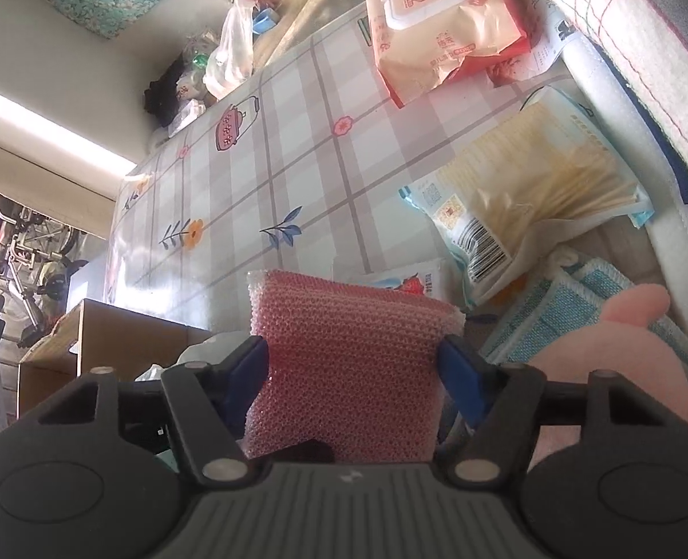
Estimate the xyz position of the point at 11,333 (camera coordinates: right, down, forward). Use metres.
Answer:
(-1.945, 0.367, 1.932)

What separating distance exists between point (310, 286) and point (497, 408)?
0.286 feet

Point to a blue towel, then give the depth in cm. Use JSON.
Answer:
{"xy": [563, 313], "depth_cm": 20.5}

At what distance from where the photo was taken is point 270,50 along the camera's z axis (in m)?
1.353

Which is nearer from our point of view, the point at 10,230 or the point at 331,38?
the point at 331,38

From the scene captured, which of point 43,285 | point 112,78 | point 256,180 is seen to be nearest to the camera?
point 256,180

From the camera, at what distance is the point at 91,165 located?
149.2 cm

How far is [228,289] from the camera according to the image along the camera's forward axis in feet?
1.281

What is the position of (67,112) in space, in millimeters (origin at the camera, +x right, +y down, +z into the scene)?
(-1068, -614, 1298)

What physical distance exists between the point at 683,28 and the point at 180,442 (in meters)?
0.225

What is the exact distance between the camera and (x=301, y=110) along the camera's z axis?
393 millimetres

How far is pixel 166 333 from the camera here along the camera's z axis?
1.318 feet

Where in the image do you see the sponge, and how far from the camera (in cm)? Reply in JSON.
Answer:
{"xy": [346, 330], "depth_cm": 13.9}

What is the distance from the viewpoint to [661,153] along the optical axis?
0.163 metres

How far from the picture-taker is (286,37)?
52.42 inches

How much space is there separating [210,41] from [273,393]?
1808mm

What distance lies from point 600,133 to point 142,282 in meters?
0.522

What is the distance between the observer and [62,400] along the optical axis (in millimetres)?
72

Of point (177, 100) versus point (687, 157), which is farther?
point (177, 100)
